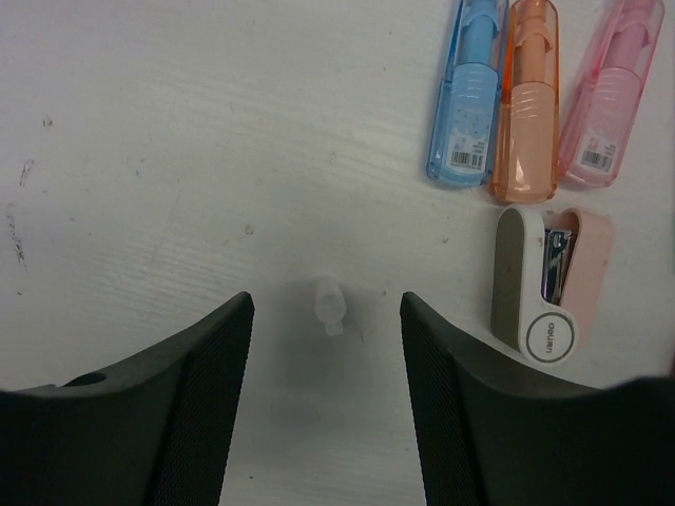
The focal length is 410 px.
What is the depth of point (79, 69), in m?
0.166
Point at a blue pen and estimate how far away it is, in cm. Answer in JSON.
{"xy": [465, 127], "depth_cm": 16.5}
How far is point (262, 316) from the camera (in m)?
0.180
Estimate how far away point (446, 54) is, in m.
0.175
